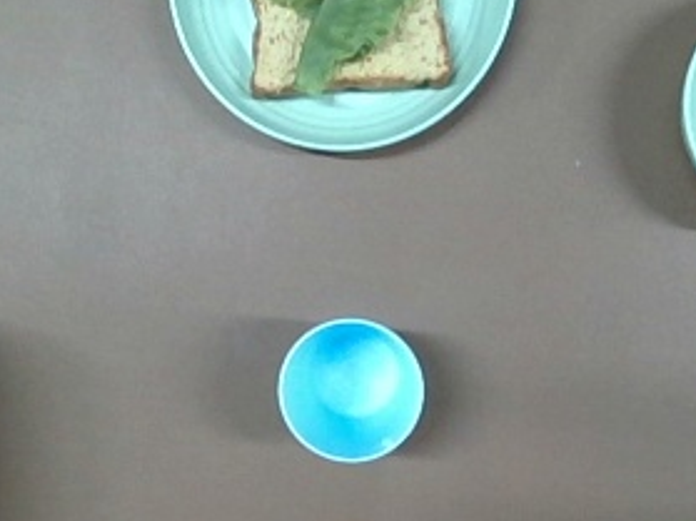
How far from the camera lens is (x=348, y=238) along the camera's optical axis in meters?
0.593

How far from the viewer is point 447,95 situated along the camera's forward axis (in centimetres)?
57.3

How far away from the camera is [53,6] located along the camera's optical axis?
0.599m

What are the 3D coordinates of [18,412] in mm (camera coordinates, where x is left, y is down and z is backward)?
(207, 96, -600)

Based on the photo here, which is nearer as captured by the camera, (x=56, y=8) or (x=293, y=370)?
(x=293, y=370)

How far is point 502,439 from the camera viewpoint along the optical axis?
58.8cm

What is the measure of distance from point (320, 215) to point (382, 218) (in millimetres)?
38

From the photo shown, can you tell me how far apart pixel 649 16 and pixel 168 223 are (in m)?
0.310

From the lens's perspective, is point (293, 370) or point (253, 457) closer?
point (293, 370)

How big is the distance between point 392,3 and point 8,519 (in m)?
0.392

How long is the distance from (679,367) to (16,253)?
0.412m

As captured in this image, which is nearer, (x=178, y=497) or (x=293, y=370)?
(x=293, y=370)

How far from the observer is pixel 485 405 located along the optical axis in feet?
1.931

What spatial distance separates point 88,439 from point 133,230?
13.4 cm

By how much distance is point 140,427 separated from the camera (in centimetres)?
59.7

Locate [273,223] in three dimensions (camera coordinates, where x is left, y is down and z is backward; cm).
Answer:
(4.6, -2.1, -59.5)

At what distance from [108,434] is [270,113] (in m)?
0.222

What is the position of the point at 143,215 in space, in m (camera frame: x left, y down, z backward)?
(0.125, -0.026, -0.598)

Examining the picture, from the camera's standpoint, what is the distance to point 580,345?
58.6 centimetres

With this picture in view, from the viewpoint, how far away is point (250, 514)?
59.4 cm

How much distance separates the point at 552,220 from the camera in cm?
58.7
